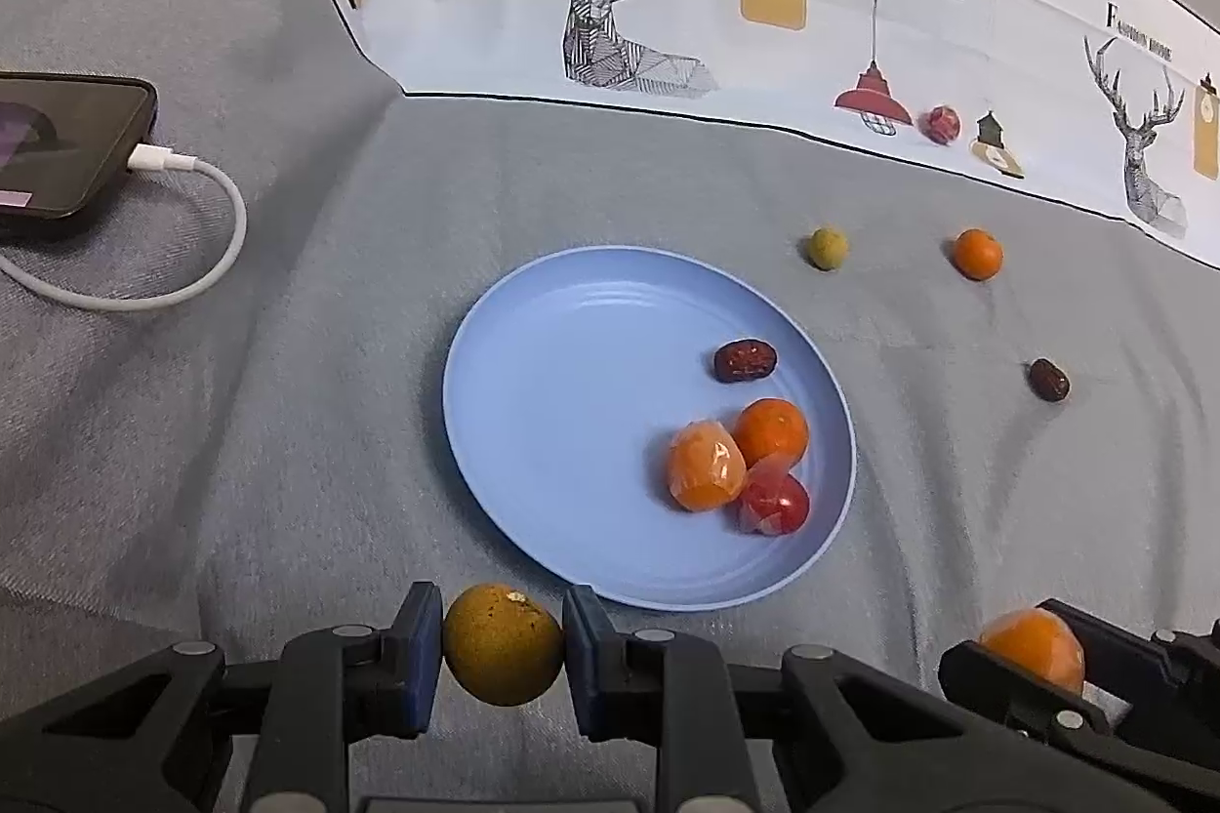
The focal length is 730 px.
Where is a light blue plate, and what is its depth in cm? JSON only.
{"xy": [576, 399], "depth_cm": 34.6}
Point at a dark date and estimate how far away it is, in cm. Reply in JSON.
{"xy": [744, 360], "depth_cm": 35.6}
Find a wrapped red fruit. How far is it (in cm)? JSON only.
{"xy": [776, 504], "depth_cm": 30.5}
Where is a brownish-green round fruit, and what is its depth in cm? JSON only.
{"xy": [503, 645], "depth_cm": 12.6}
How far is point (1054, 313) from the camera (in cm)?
43.1
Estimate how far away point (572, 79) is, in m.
0.51
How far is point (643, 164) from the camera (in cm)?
46.5
